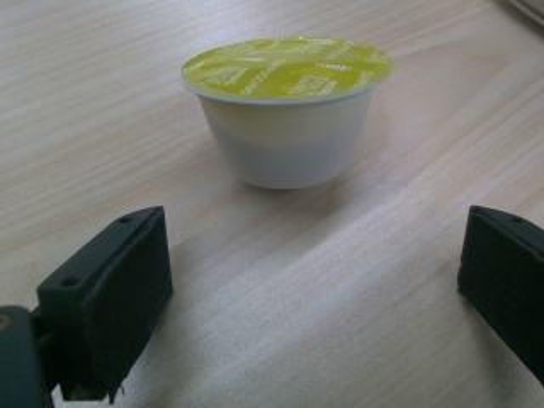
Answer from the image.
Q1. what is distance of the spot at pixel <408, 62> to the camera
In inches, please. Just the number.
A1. 5.9

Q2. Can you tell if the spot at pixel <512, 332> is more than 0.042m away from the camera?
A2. yes

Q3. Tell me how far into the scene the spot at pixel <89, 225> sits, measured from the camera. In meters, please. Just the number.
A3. 0.116

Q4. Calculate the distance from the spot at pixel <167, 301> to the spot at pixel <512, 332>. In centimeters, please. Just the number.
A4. 8.2

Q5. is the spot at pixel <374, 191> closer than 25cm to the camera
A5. yes

